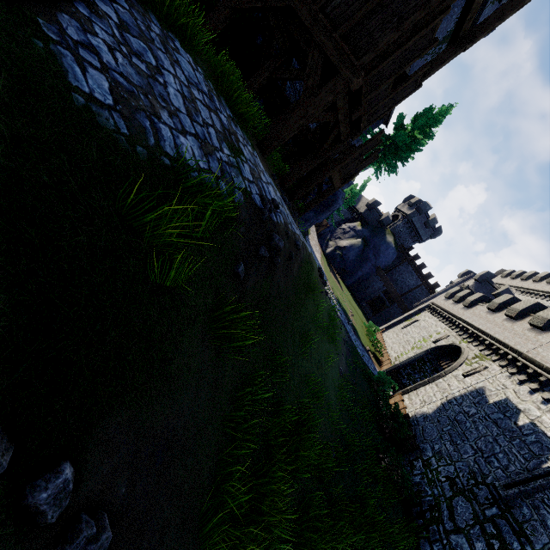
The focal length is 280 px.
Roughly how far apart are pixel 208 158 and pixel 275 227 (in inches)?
73.2

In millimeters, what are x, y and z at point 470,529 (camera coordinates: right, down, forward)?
(6804, 8867, 9570)

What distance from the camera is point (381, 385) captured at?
18625mm

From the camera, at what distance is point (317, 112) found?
278 inches

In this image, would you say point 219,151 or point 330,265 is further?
point 330,265

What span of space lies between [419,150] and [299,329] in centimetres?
3403

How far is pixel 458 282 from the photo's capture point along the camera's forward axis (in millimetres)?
44094

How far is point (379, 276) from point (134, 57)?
44849mm

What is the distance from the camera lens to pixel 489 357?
18.0 metres

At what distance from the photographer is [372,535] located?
682cm

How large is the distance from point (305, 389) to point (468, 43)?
37.2ft

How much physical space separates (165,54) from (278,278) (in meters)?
3.82

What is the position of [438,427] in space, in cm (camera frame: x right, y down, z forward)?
(887, 827, 1491)

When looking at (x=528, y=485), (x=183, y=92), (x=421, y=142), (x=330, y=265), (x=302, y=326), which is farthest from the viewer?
(x=330, y=265)

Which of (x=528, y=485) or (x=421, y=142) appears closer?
(x=528, y=485)

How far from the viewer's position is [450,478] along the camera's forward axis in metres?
11.8

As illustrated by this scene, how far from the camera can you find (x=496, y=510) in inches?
380

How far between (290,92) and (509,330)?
20.8 metres

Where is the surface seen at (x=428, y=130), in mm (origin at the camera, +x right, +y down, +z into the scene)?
(15662, -14785, 28078)

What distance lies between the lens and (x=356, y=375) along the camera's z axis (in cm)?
1620

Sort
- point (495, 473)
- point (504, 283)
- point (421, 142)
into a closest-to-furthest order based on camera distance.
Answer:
point (495, 473) < point (421, 142) < point (504, 283)

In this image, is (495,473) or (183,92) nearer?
(183,92)

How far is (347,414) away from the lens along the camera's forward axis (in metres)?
11.1
